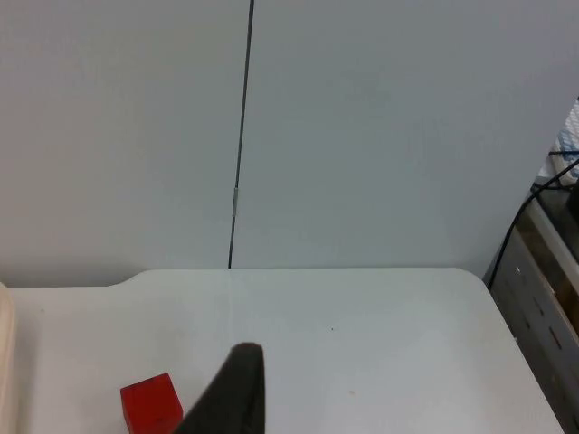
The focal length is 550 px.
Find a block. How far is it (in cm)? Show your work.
Position in the image: (151, 403)
Opposite edges: (124, 418), (178, 399)
Size in pixels = sqrt((178 - 124)^2 + (418 - 399)^2) = 57 px
Real size: about 5.3 cm
Depth = focal length * real size / size in pixels = 550 * 5.3 / 57 = 51.1 cm
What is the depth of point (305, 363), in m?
0.656
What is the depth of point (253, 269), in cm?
76.5
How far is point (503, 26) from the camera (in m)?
0.567
